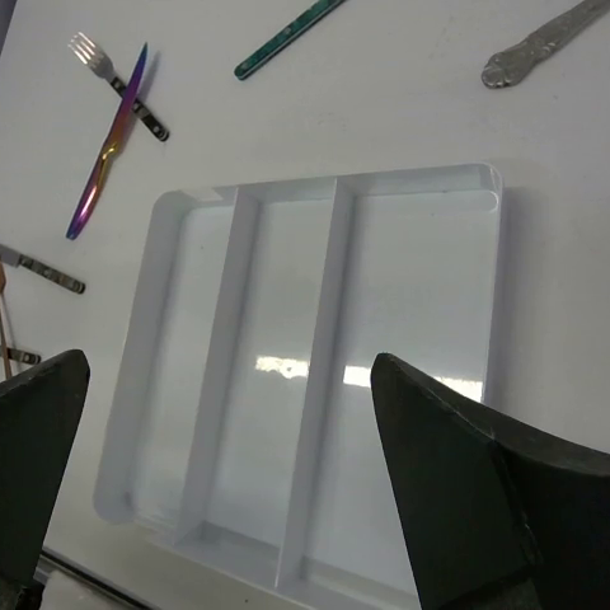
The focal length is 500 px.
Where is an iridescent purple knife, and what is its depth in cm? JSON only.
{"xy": [112, 146], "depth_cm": 50.8}
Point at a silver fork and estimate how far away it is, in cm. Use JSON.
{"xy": [84, 47], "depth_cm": 57.5}
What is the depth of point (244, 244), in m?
0.39
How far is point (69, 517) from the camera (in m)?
0.43
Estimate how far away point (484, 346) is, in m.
0.29
